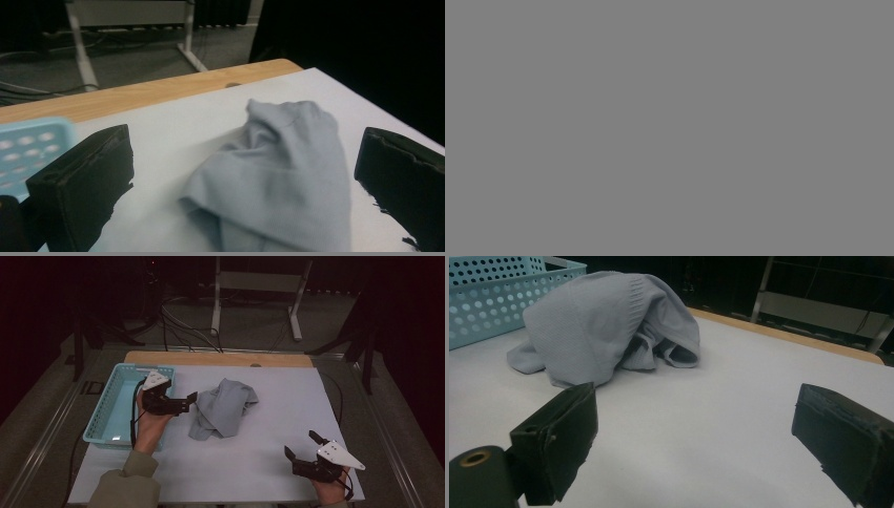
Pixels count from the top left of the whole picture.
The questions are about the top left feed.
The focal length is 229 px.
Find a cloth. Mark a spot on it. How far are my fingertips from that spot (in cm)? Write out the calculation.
Where the fingertips would meet: pixel (242, 141), depth ≈ 11.4 cm
Cloth: pixel (278, 173), depth ≈ 19.3 cm
Ahead = object depth − fingertip depth = 19.3 − 11.4 = 7.9 cm
Right of the fingertips ≈ 3.8 cm
Down from the fingertips ≈ 3.3 cm
Total distance = √(ahead² + right² + down²) = √(7.9² + 3.8² + 3.3²) = 9.4 cm
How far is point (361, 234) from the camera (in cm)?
27.1
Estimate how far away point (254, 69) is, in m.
0.575
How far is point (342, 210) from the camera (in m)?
0.182
